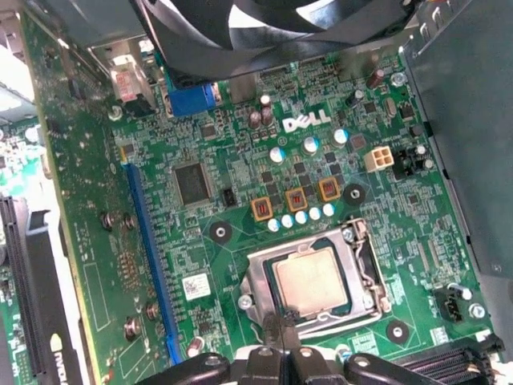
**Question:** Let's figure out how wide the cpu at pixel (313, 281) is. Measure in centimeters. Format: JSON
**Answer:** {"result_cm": 3.1}

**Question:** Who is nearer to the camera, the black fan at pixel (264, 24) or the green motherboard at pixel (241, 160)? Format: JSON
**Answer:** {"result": "black fan"}

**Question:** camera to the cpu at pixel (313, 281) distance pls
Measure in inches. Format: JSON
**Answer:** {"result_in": 6.3}

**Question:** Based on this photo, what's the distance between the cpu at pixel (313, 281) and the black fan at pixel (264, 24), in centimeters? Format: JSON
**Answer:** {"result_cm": 11.9}

